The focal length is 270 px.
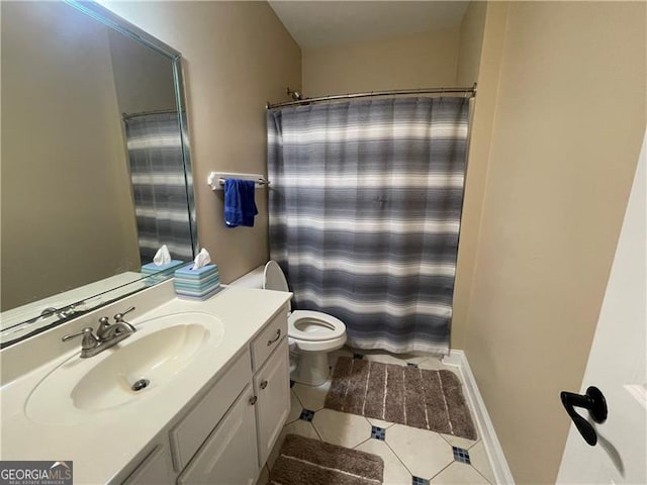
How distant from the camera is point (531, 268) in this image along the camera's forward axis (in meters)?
1.02

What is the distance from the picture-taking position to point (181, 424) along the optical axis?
655 mm

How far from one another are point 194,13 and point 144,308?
4.46 feet

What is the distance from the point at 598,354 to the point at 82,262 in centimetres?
140

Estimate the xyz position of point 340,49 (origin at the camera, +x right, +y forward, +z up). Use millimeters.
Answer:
(145, 2322, 1680)

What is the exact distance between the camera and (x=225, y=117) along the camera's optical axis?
1.52 metres

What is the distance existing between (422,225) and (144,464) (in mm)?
1696

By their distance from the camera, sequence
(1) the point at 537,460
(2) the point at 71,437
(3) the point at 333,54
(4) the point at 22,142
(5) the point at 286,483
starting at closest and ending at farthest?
(2) the point at 71,437 < (4) the point at 22,142 < (1) the point at 537,460 < (5) the point at 286,483 < (3) the point at 333,54

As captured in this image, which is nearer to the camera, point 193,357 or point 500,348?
point 193,357

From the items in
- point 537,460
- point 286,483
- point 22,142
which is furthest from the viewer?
point 286,483

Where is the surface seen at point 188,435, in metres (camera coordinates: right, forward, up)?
(-0.34, 0.68, -0.49)

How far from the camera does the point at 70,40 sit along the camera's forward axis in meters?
0.84

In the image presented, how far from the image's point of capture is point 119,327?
3.01ft

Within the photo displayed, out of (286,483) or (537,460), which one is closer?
(537,460)

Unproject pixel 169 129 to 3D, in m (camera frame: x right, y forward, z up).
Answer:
(-0.69, 1.21, 0.51)

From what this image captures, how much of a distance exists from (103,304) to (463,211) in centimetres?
187

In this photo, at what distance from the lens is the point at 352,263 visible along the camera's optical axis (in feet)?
6.29

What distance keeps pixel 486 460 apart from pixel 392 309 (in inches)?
35.3

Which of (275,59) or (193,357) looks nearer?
(193,357)

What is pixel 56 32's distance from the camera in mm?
809

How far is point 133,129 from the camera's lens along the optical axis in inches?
41.6

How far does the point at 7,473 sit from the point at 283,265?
1.66m

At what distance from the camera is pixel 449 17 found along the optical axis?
1.95 m
